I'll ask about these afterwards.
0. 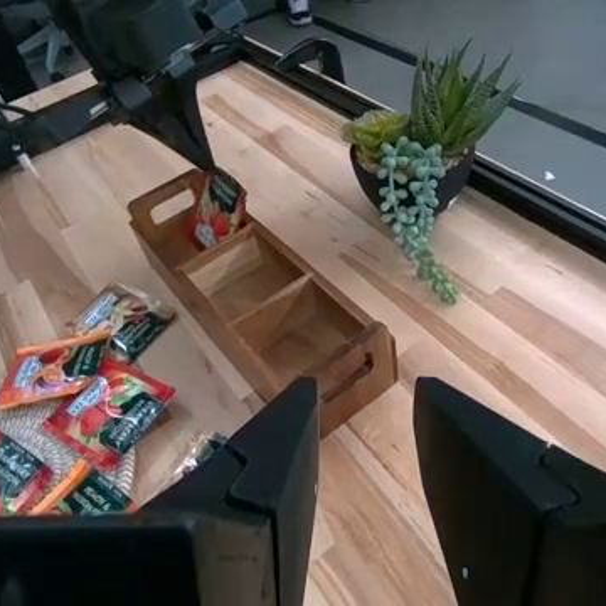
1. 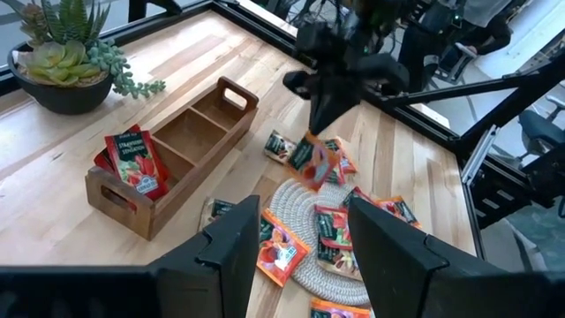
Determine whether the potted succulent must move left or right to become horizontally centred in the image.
right
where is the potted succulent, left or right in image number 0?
right
